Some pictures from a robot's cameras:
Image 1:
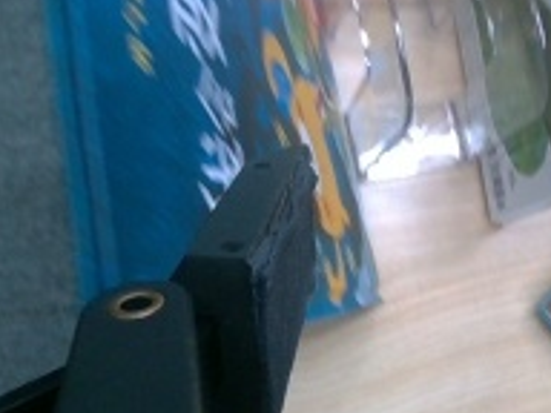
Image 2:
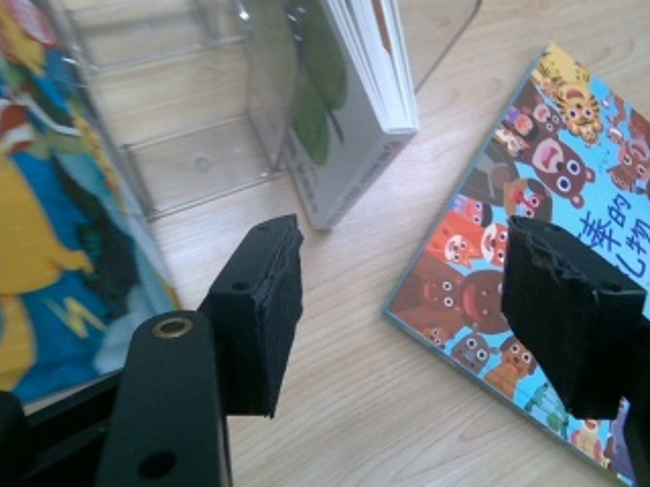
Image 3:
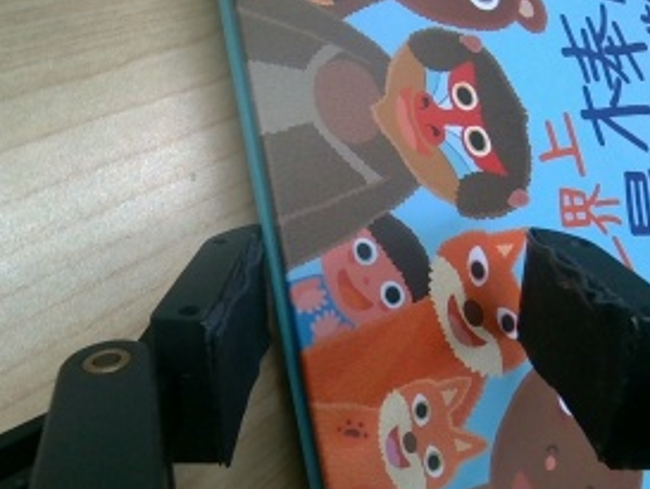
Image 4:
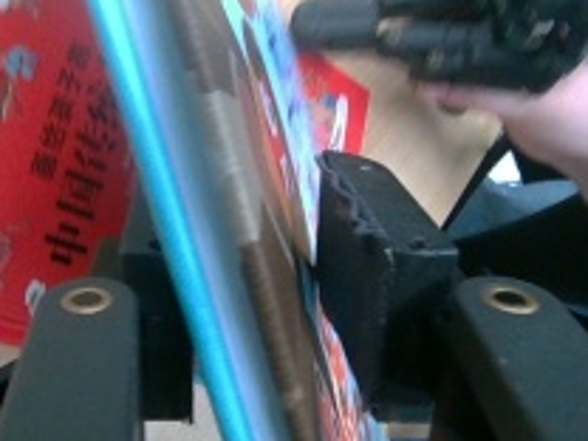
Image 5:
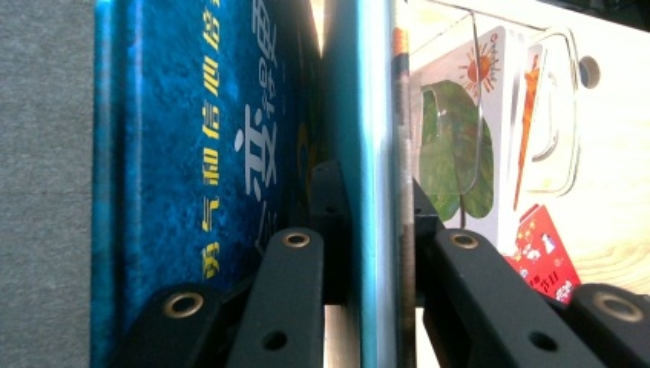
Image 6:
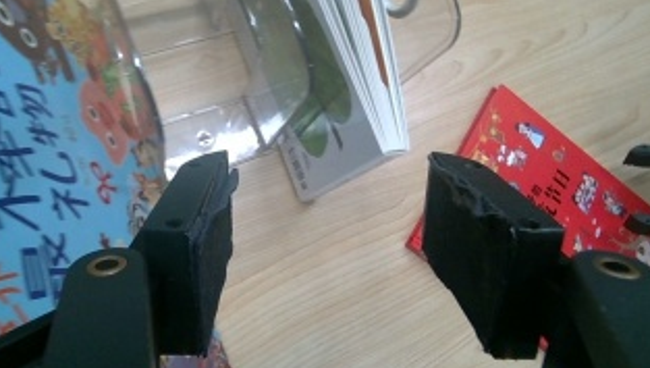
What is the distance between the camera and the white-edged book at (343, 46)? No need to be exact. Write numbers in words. Twenty-two centimetres.
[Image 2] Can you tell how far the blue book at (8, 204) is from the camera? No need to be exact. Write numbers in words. Seventeen centimetres.
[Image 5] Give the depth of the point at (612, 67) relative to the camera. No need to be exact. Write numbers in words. Fifty-one centimetres.
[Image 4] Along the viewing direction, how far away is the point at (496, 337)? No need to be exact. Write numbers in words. Seven centimetres.
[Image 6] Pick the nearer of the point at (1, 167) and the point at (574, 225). The point at (1, 167).
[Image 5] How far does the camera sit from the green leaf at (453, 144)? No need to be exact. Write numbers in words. Twenty-eight centimetres.
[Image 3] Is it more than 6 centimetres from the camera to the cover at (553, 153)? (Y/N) Y.
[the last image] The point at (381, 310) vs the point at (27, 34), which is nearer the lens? The point at (27, 34).
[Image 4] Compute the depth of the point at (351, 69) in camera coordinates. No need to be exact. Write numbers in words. Thirty-six centimetres.
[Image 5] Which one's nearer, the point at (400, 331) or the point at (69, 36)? The point at (400, 331).
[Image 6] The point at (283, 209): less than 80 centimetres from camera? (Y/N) Y.
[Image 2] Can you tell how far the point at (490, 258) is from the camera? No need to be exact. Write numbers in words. Twenty-eight centimetres.
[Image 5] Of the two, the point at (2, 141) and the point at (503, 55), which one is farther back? The point at (2, 141).
